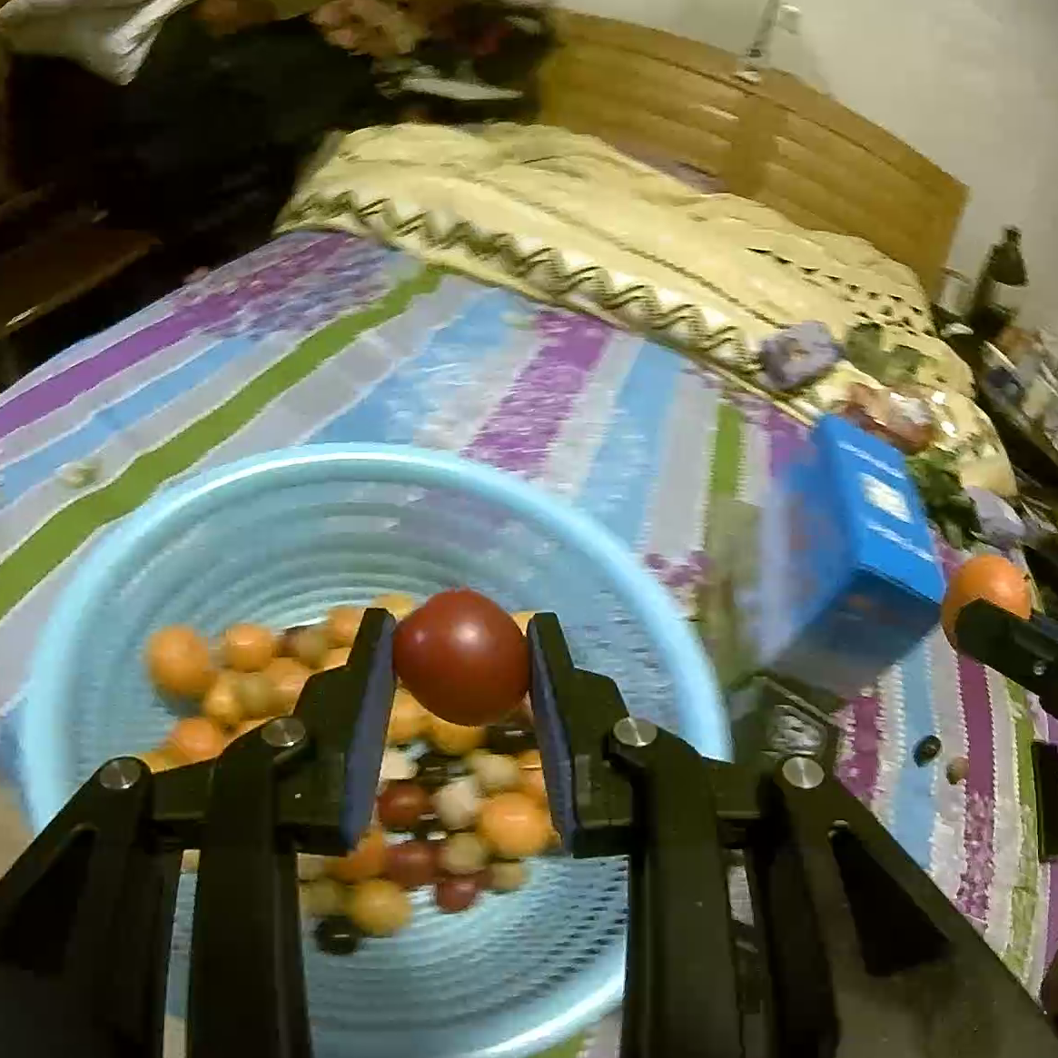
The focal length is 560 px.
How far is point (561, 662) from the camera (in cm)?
10.0
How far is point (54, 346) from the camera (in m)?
0.787
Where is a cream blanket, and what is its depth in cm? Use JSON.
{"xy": [561, 218], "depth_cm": 86.7}
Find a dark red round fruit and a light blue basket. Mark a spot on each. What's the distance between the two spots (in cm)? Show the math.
Dark red round fruit: at (461, 656), depth ≈ 10.4 cm
Light blue basket: at (252, 490), depth ≈ 32.3 cm
Offset in the image plane ≈ 13.3 cm
Depth offset = 32.3 - 10.4 = 21.9 cm
Distance = √(offset in the image plane² + depth offset²) = √(13.3² + 21.9²) = 25.6 cm
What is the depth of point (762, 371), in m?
0.716
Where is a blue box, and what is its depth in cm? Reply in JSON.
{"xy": [870, 554], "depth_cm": 24.0}
